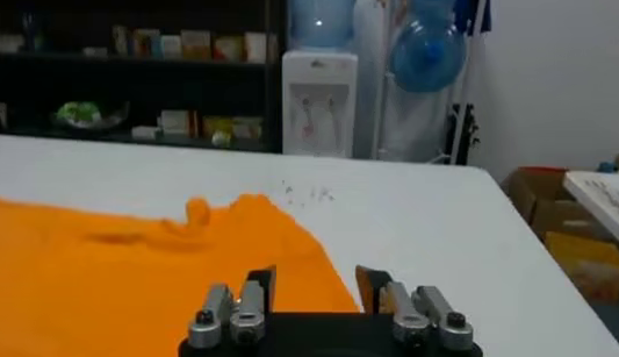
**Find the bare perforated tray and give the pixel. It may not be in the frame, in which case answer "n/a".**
n/a

**Find the distance between the T-shirt at <96, 285> and the spot at <504, 323>. (in meters)
It may not be in the frame, in which case answer "n/a".**
0.405 meters

**How far back from the lens is the spot at <600, 43> in meters?**
1.693 meters

